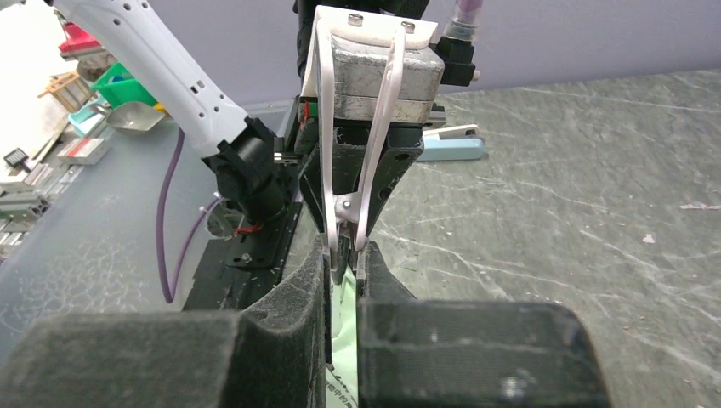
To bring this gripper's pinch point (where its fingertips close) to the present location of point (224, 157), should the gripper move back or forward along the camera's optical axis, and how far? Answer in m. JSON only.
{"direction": "forward", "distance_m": 0.277}

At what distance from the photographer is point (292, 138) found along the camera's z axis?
8.69 inches

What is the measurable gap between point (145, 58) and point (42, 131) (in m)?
2.779

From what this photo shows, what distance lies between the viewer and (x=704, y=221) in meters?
0.417

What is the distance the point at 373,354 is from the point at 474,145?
1.750 ft

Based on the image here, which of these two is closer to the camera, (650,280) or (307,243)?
(650,280)

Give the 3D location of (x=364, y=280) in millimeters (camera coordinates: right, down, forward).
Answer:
(-1, 21, 100)

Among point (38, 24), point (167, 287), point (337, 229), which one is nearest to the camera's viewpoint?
point (337, 229)

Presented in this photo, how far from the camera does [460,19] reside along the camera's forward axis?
0.450ft

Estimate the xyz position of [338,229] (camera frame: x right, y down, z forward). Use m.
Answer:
(-0.011, 0.010, 0.139)

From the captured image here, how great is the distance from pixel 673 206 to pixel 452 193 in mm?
260

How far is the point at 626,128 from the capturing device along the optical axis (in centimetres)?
53.2

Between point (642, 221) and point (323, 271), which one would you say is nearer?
point (323, 271)

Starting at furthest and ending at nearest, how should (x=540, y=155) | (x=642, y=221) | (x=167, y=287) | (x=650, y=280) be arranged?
(x=540, y=155), (x=167, y=287), (x=642, y=221), (x=650, y=280)

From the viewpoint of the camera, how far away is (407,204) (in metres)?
0.518

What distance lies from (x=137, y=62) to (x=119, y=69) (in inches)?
24.65

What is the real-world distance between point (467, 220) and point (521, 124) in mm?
209

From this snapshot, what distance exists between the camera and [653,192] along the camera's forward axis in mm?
454

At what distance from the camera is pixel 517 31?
59.1 cm

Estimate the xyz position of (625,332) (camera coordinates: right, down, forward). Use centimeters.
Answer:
(25.3, 12.8, 35.8)

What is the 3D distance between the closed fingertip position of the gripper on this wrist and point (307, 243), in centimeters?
36.6

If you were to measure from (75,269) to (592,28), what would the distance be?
2.903 ft

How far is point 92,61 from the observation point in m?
1.174

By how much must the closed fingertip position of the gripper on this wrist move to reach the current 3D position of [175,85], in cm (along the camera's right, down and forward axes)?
(-19.6, -14.2, 23.6)

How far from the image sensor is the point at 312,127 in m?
0.177

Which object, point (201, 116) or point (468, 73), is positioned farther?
point (201, 116)

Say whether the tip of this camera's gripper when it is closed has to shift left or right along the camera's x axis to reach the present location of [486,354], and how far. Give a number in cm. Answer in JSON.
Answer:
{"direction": "right", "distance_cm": 1.6}
